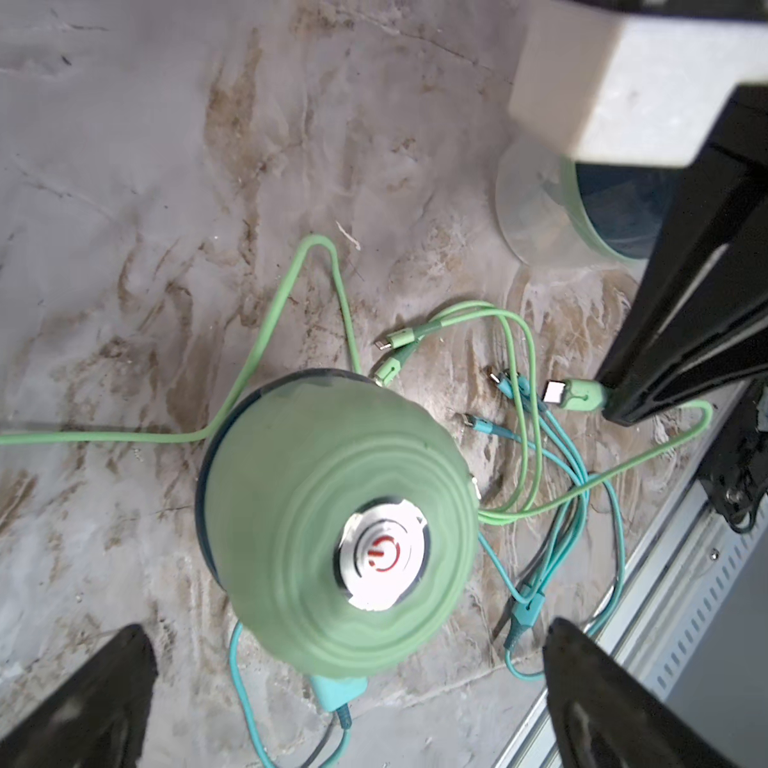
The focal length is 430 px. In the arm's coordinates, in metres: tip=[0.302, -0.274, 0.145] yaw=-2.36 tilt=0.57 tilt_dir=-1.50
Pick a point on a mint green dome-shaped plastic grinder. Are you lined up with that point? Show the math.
Mint green dome-shaped plastic grinder: at (336, 489)
Going straight down, the gripper lands at: (325, 608)
Offset right in the picture ≈ 0.003 m
Offset up in the picture ≈ 0.028 m
Picture right, in the arm's axes = (cos(yaw), sin(yaw)) = (cos(-2.36), sin(-2.36)) = (-0.710, -0.704)
Picture up, in the arm's axes = (-sin(yaw), cos(yaw)) = (0.704, -0.710)
Move = offset right × picture right + offset up × picture up = 0.003 × (-0.710, -0.704) + 0.028 × (0.704, -0.710) = (0.018, -0.022) m
Goal = tip + move = (0.302, -0.274) + (0.018, -0.022) = (0.320, -0.296) m
Length of the move = √(0.018² + (-0.022)²) = 0.028 m
Lined up (within 0.02 m)? 0.028 ≥ 0.02, so no
